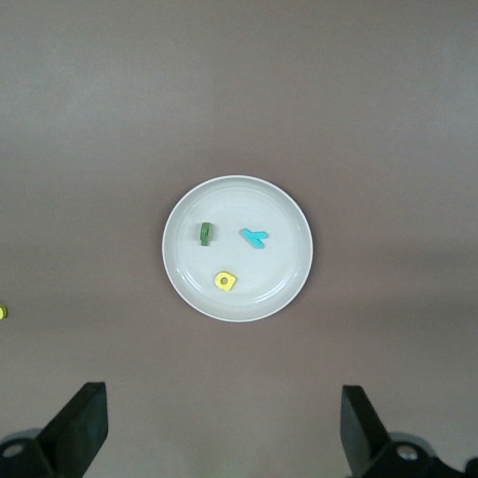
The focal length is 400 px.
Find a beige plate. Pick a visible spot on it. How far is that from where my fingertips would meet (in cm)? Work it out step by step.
Where the fingertips would meet: at (227, 394), depth ≈ 16.4 cm
Beige plate: at (277, 283), depth ≈ 55.3 cm
Forward = object depth − fingertip depth = 55.3 − 16.4 = 38.9 cm
Right of the fingertips ≈ 4.4 cm
Down from the fingertips ≈ -1.1 cm
Straight-line distance = √(forward² + right² + down²) = √(38.9² + 4.4² + (-1.1)²) = 39.2 cm
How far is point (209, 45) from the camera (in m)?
0.493
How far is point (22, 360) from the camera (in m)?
0.604
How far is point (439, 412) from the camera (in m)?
0.596
